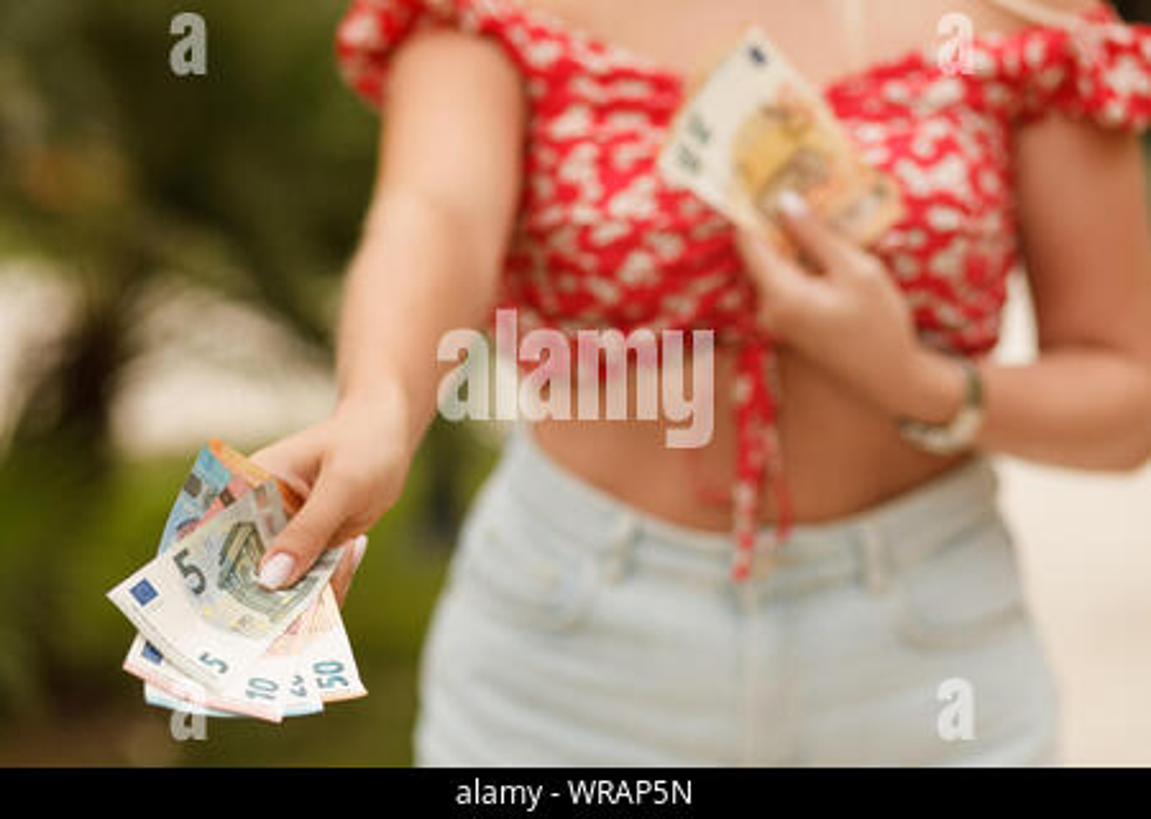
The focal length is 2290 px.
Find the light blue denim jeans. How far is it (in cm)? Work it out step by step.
Pixel: (727, 651)
Edge pixels: (430, 630), (1039, 651)
Apparent size = √((1039 - 430)² + (651 - 630)²) = 609 px
Actual size ≈ 34.7 cm
Depth = focal length × actual size / apparent size = 2290 × 34.7 / 609 = 130.5 cm
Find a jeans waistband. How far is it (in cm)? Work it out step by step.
Pixel: (791, 561)
Edge pixels: (494, 479), (991, 520)
Apparent size = √((991 - 494)² + (520 - 479)²) = 499 px
Actual size ≈ 28.3 cm
Depth = focal length × actual size / apparent size = 2290 × 28.3 / 499 = 129.9 cm
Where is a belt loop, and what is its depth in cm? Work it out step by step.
Pixel: (620, 548)
Edge pixels: (612, 582), (627, 513)
Apparent size = √((627 - 612)² + (582 - 513)²) = 71 px
Actual size ≈ 4.0 cm
Depth = focal length × actual size / apparent size = 2290 × 4.0 / 71 = 129.0 cm
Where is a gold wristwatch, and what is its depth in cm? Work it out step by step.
Pixel: (957, 423)
Edge pixels: (924, 449), (980, 374)
Apparent size = √((980 - 924)² + (449 - 374)²) = 94 px
Actual size ≈ 5.3 cm
Depth = focal length × actual size / apparent size = 2290 × 5.3 / 94 = 129.1 cm
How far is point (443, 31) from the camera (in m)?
1.275
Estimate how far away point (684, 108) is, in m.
1.259
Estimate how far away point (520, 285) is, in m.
1.312
